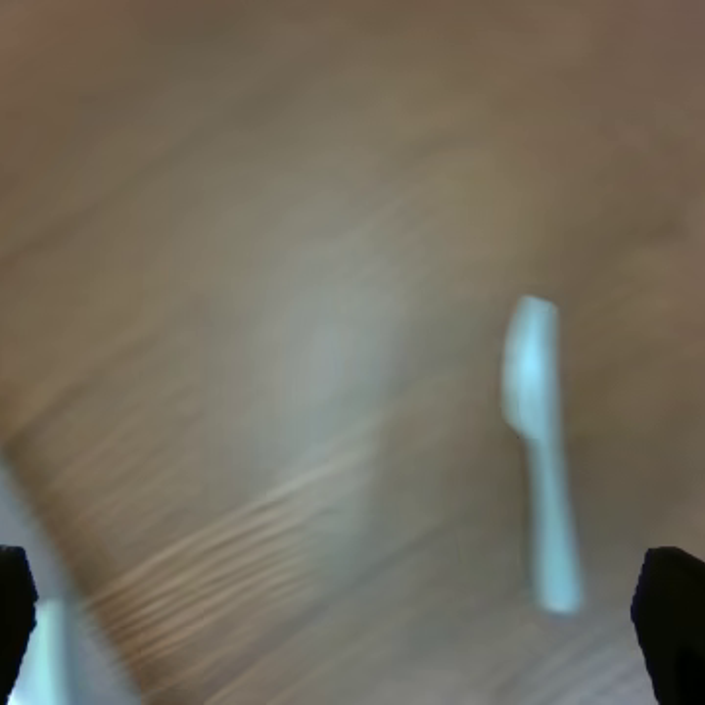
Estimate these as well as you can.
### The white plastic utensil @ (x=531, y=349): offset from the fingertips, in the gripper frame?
0.116 m right / 0.078 m down / 0.256 m forward.

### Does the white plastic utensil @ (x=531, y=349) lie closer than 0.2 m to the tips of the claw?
Nope.

